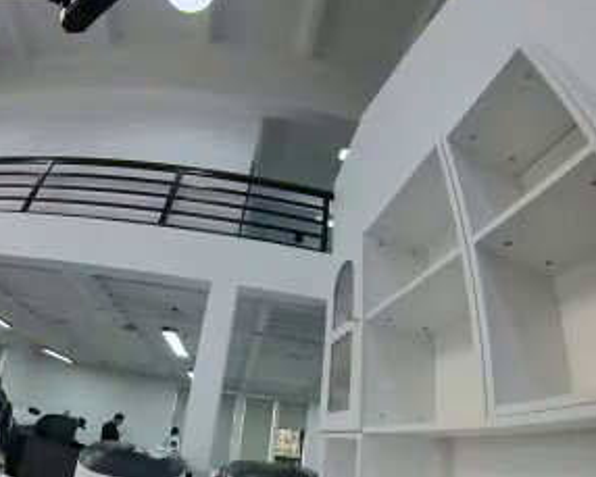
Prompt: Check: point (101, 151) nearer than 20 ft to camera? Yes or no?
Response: Yes.

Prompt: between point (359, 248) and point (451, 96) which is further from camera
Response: Point (451, 96).

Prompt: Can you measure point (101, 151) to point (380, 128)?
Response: Approx. 9.8 ft.

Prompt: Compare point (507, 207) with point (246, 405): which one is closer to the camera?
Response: Point (507, 207).

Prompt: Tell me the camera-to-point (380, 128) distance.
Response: Approx. 7.0 ft.

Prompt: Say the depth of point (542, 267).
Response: Approx. 1.8 ft.

